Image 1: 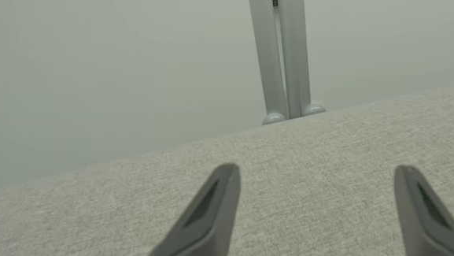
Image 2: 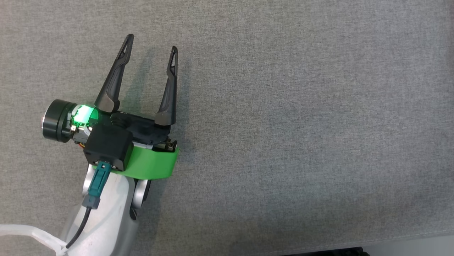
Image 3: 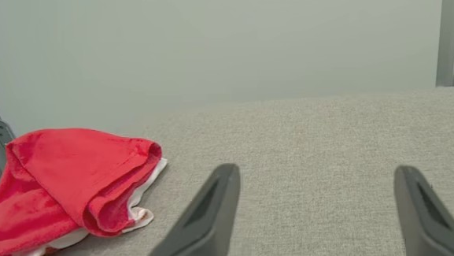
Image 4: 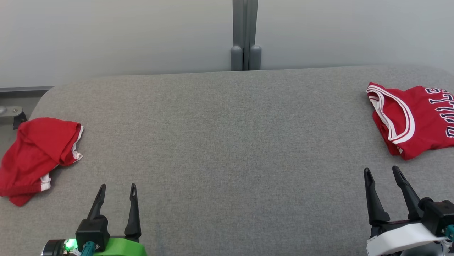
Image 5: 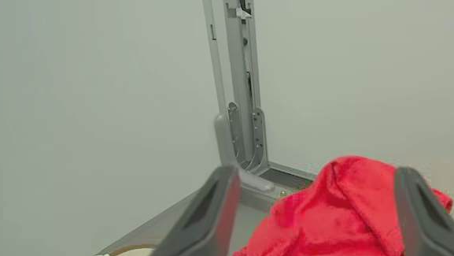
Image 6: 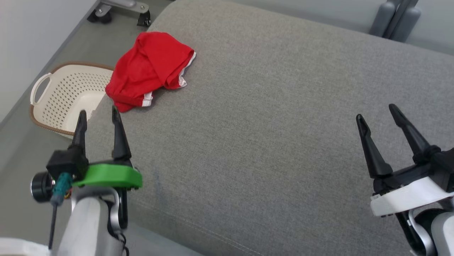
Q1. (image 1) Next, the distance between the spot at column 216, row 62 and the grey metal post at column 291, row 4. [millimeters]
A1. 134 mm

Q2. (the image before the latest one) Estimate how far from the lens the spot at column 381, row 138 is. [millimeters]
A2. 834 mm

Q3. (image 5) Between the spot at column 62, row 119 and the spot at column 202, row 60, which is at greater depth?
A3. The spot at column 202, row 60

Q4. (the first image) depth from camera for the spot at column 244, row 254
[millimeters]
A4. 165 mm

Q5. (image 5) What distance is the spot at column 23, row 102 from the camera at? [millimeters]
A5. 706 mm

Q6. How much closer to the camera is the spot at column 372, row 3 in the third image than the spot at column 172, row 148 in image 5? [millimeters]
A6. 254 mm

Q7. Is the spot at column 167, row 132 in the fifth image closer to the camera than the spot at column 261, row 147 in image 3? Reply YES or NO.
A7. NO

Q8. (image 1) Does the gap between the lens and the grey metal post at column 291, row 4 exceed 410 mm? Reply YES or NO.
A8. YES

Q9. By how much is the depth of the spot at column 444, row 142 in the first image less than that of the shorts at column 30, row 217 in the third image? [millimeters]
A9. 86 mm

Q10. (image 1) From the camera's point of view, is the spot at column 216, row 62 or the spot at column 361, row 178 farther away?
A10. The spot at column 216, row 62

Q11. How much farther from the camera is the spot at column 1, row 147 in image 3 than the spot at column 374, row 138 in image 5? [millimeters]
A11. 164 mm

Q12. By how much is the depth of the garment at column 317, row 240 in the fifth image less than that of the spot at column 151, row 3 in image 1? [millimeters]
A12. 232 mm

